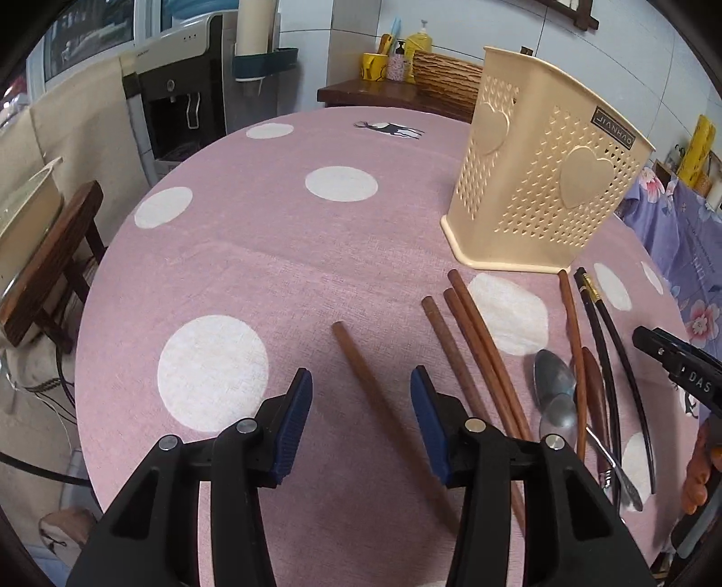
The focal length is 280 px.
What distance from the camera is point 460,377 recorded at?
0.141 meters

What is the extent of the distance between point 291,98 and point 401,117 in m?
0.461

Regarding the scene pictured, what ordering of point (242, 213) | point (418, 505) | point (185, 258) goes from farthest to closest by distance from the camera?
1. point (242, 213)
2. point (185, 258)
3. point (418, 505)

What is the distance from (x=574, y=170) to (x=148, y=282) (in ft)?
0.979

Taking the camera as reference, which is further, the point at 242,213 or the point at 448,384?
the point at 242,213

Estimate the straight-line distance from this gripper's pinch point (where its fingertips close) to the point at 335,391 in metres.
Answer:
0.016

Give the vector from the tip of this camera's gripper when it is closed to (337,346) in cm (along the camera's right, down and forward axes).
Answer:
(-1.3, -1.1, 1.8)

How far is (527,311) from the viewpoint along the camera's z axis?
0.176m

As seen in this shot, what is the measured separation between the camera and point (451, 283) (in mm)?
183

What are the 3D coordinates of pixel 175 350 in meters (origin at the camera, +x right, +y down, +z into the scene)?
(-0.108, 0.028, 0.133)

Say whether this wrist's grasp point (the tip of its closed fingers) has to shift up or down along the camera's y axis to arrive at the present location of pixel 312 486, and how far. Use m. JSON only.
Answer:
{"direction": "down", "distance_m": 0.048}

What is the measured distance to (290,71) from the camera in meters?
0.570

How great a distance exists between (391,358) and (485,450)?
8.7cm

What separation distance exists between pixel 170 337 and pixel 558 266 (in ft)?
1.004

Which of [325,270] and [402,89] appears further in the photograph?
[402,89]

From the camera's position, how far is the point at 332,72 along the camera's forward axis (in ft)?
1.894

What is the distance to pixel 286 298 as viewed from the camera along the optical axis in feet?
0.533

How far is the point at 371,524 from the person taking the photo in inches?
3.75

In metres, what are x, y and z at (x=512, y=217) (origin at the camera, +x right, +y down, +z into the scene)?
(0.101, -0.057, 0.158)

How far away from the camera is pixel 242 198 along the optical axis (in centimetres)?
22.1

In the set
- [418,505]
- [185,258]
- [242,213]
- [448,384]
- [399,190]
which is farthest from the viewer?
[399,190]

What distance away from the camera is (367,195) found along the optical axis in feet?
0.775

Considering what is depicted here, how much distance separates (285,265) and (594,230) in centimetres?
25.0

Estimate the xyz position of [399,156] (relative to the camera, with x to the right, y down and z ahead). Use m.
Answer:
(0.046, -0.178, 0.301)

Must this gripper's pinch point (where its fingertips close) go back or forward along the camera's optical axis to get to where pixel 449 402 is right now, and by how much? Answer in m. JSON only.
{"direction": "back", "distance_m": 0.043}

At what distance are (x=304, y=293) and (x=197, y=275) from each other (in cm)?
8.0
